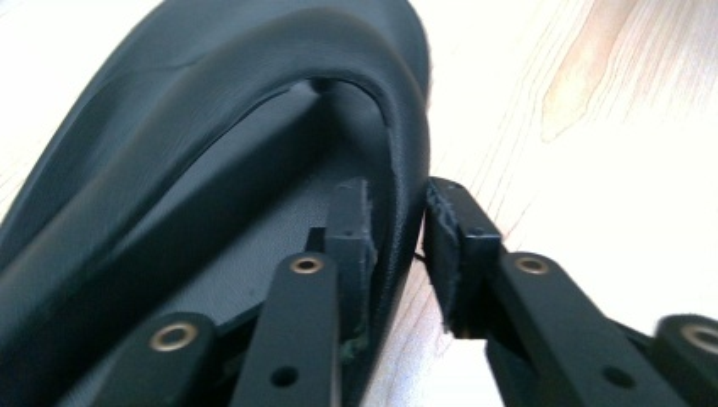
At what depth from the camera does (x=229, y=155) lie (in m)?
0.131

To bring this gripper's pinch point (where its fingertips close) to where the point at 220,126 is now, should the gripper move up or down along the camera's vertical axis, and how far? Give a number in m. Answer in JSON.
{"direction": "up", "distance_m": 0.024}

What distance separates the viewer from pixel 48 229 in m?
0.102

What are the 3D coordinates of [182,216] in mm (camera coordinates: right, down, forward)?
(-58, 4, 119)

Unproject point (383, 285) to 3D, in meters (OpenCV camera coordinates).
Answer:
(0.006, 0.021, 0.094)

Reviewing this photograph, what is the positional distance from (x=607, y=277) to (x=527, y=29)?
0.418ft

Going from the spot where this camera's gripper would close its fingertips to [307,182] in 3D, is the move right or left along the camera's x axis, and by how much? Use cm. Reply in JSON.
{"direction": "left", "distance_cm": 2.9}

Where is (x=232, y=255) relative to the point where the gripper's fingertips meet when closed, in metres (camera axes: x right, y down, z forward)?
(-0.051, 0.015, 0.008)

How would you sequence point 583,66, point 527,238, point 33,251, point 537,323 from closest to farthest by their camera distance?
point 537,323, point 33,251, point 527,238, point 583,66

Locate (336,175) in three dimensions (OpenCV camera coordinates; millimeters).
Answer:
(-9, -10, 138)

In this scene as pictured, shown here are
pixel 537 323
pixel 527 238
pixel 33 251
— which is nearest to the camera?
pixel 537 323

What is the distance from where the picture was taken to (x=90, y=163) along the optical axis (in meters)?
0.119

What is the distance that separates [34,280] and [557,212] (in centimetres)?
18.7

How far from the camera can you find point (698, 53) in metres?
0.210

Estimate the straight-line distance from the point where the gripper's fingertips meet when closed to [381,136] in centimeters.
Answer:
4.3

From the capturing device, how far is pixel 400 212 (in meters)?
0.097

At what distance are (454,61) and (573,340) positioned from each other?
0.491 ft

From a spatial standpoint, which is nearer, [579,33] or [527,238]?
[527,238]

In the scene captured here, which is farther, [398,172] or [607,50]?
[607,50]

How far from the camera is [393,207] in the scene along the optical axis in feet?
0.321

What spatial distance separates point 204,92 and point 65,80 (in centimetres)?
7.9

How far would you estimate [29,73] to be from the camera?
13.5 centimetres

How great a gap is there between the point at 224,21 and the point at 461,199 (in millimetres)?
127

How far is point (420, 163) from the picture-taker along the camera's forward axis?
10.2 centimetres

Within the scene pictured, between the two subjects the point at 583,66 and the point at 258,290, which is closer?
the point at 258,290

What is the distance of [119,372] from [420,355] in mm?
107

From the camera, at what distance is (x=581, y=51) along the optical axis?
19.2 cm
